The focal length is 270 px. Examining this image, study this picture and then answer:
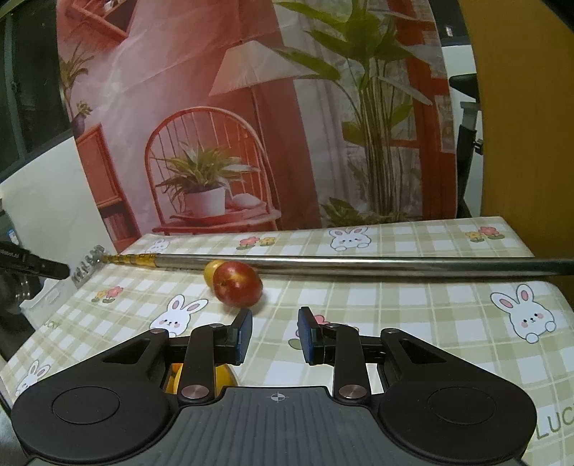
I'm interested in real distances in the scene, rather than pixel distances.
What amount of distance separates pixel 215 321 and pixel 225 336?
0.28 metres

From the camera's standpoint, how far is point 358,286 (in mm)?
360

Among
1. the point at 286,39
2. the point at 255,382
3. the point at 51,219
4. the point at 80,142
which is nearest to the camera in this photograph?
the point at 255,382

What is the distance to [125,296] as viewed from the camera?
1.569 ft

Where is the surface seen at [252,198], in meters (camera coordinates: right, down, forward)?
(-0.072, -0.156, 0.782)

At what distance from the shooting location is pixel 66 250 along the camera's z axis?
4.150ft

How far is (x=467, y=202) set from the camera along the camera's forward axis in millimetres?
879

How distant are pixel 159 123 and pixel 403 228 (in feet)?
2.42

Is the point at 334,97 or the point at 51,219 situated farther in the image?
the point at 51,219

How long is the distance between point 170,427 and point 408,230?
506 millimetres

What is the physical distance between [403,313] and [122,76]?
0.99m

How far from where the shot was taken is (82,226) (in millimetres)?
1275

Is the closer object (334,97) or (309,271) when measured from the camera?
(309,271)

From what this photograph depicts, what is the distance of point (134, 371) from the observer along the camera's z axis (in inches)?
2.39

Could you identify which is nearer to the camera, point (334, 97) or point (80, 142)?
point (334, 97)

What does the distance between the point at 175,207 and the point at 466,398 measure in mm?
918

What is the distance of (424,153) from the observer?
591mm

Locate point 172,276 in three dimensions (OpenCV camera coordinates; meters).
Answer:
(-0.207, 0.050, 0.507)

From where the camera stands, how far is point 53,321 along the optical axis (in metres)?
0.44

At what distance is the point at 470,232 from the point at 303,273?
32.8 cm

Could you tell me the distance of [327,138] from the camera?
640 mm

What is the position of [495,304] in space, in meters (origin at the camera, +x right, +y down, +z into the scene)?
(0.280, 0.068, 0.254)

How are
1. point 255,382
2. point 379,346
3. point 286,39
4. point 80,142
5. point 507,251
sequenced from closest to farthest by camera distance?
point 379,346, point 255,382, point 507,251, point 286,39, point 80,142
